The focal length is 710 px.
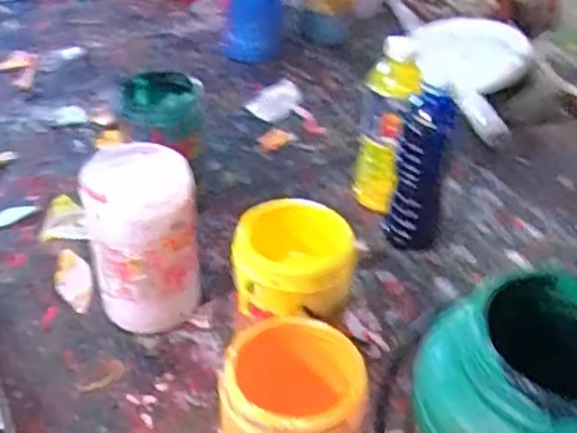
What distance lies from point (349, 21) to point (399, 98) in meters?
0.48

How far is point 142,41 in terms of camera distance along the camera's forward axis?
1178 mm

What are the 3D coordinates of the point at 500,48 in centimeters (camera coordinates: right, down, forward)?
(31.3, -24.9, 103.8)

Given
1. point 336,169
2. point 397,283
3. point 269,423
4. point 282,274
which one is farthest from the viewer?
point 336,169

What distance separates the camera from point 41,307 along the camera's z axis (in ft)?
2.32

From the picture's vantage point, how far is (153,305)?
650 millimetres

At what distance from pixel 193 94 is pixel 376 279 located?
0.29 metres

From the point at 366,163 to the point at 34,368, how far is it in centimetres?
41.3

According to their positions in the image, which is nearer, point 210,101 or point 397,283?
point 397,283

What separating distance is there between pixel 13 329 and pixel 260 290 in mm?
297

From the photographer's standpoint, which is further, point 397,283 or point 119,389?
point 397,283

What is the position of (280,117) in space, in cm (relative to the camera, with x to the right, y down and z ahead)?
(-1.1, -14.3, 101.6)

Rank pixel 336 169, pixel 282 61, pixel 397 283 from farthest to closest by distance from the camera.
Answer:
1. pixel 282 61
2. pixel 336 169
3. pixel 397 283

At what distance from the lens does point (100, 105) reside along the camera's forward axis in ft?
3.37

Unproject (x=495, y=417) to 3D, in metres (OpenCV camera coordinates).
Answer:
(0.120, 0.117, 0.408)

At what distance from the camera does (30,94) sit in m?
1.03

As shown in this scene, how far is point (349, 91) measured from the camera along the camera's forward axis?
3.372ft

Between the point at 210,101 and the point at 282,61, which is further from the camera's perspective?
the point at 282,61

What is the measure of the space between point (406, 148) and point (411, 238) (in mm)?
108

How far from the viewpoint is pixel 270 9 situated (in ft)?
3.78

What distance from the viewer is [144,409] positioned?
0.62 meters

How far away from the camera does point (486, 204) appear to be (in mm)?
859

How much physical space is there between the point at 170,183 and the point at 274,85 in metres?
0.48
